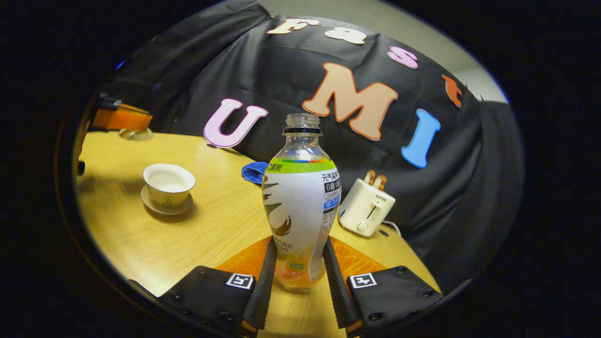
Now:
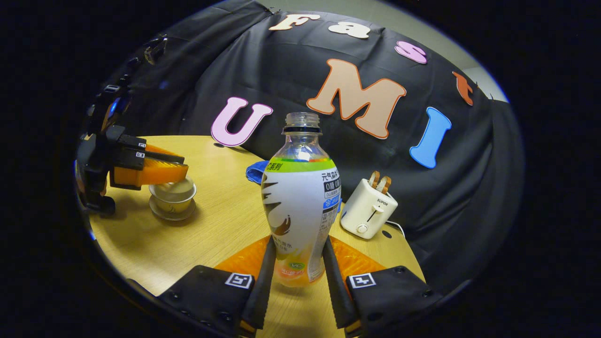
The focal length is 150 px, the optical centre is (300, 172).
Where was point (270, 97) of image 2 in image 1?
[265, 100]
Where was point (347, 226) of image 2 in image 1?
[347, 224]
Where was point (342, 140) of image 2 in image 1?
[337, 141]
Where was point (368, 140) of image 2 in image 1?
[362, 141]
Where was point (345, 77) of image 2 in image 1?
[340, 80]
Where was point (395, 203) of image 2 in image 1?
[393, 199]
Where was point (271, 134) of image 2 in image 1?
[265, 136]
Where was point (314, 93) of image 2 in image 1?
[310, 95]
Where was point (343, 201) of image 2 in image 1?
[341, 200]
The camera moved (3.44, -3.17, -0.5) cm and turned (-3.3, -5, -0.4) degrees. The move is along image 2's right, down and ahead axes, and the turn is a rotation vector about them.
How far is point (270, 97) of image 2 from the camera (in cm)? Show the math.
In image 1: (265, 100)
Lens distortion: too large to triangulate
Depth ≈ 65.7 cm
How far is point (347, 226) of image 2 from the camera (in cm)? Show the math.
In image 1: (347, 224)
Lens distortion: too large to triangulate
Depth ≈ 44.1 cm
